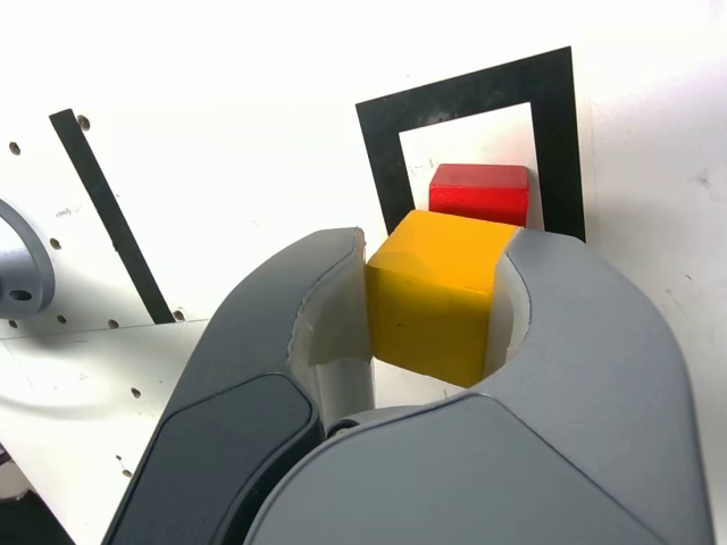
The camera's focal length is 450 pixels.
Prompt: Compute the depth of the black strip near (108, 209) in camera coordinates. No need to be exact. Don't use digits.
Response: Twenty-nine centimetres

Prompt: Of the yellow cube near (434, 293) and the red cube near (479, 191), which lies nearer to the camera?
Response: The yellow cube

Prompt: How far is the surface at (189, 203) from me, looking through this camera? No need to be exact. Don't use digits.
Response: Twenty-seven centimetres

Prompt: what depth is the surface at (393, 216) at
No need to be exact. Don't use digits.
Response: Twenty-four centimetres

